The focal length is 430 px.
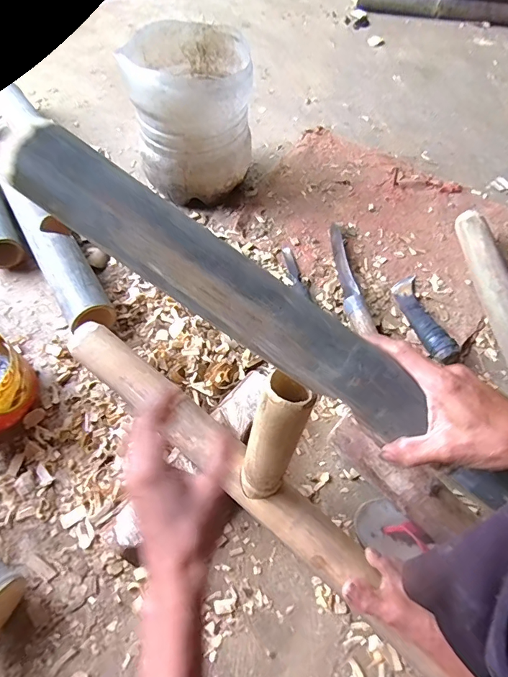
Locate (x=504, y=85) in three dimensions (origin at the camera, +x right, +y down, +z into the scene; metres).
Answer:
(0.728, -0.735, 1.235)

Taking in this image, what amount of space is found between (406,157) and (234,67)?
467 millimetres

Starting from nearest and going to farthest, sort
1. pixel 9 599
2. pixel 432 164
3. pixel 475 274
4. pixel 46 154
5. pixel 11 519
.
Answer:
pixel 46 154 < pixel 9 599 < pixel 11 519 < pixel 475 274 < pixel 432 164

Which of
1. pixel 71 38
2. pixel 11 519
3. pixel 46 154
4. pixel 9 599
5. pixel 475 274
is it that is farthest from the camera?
pixel 71 38

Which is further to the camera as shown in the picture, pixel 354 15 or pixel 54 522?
pixel 354 15

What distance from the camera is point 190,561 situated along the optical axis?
10.99 inches

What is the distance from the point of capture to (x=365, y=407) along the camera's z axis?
338 mm

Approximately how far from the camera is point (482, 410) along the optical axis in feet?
1.016

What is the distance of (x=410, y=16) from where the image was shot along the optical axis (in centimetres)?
142.7

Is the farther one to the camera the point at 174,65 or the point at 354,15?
the point at 354,15

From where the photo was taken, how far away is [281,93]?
1182mm

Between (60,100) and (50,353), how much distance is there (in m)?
0.756

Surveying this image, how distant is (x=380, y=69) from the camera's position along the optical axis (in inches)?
49.98

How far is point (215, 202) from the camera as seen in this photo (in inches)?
35.81

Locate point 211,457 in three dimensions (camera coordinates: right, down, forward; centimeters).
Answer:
(-5.4, 15.2, 54.1)

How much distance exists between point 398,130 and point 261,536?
40.77 inches

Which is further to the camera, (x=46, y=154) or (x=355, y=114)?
(x=355, y=114)

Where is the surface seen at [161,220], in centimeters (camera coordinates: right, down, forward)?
(-7.1, -9.1, 32.9)

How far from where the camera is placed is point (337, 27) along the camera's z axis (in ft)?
4.569

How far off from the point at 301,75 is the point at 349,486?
45.80 inches

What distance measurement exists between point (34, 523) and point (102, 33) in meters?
1.397

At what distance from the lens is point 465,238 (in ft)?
2.755

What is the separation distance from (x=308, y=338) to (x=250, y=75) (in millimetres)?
629
